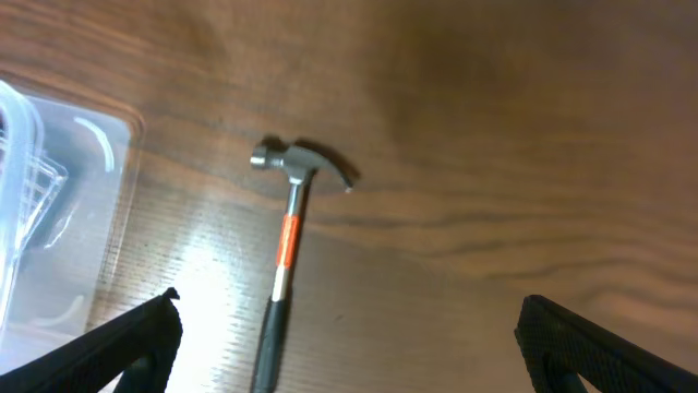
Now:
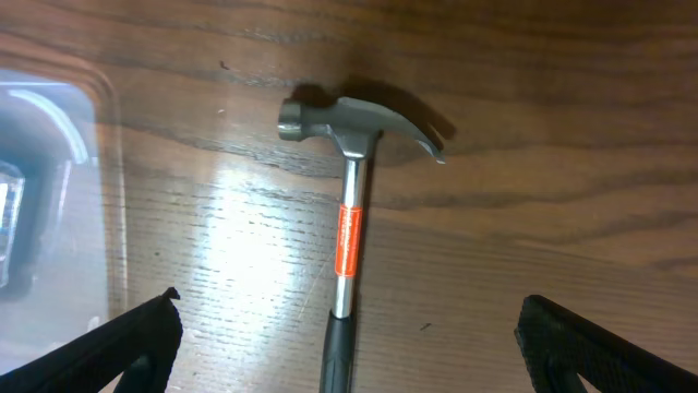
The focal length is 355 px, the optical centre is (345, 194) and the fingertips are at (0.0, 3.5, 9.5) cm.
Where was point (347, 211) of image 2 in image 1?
[288, 218]
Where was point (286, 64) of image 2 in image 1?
[260, 124]
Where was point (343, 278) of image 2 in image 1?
[281, 269]
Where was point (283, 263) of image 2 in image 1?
[238, 259]
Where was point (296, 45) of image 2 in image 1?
[268, 114]
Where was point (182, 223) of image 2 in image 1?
[170, 223]
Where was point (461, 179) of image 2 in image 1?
[364, 208]
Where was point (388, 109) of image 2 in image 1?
[321, 155]
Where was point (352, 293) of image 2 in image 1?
[287, 284]
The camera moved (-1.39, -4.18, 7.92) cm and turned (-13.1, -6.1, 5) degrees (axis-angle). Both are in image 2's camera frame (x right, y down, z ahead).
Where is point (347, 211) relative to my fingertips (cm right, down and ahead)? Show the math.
Same point in image 1: (288, 218)
Lens distortion: small
Corrected for the turn = (288, 218) rotated by (13.1, 6.1, -5) degrees = (325, 140)
Parallax in y = 140 - 211 = -71 px
Pixels from centre = 140 - 194 = -54 px
Depth = (focal length * move down - pixels from centre * move ahead) / parallax = (355 * (-4.18) - (-54) * 7.92) / (-71) = (-1483.9 - (-427.68)) / (-71) = -1056.22 / (-71) = 14.9 cm
Right of the camera = (x - centre x) * depth / focal length = (347 - 345) * 14.9 / 355 = 0.1 cm
Down from the camera = (y - centre y) * depth / focal length = (211 - 194) * 14.9 / 355 = 0.7 cm
Offset = (right, down, depth) - fingertips = (0.1, 0.7, 14.9) - (0.0, 3.5, 9.5) = (0.1, -2.8, 5.4) cm
Between the fingers? no
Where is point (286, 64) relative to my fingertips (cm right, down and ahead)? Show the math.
Same point in image 1: (260, 124)
Lens distortion: small
Corrected for the turn = (260, 124) rotated by (13.1, 6.1, -5) degrees = (285, 43)
Parallax in y = 43 - 64 = -21 px
Pixels from centre = 43 - 194 = -151 px
Depth = (focal length * move down - pixels from centre * move ahead) / parallax = (355 * (-4.18) - (-151) * 7.92) / (-21) = (-1483.9 - (-1195.92)) / (-21) = -287.98 / (-21) = 13.7 cm
Right of the camera = (x - centre x) * depth / focal length = (286 - 345) * 13.7 / 355 = -2.3 cm
Down from the camera = (y - centre y) * depth / focal length = (64 - 194) * 13.7 / 355 = -5.0 cm
Offset = (right, down, depth) - fingertips = (-2.3, -5.0, 13.7) - (0.0, 3.5, 9.5) = (-2.3, -8.5, 4.2) cm
Between the fingers? no
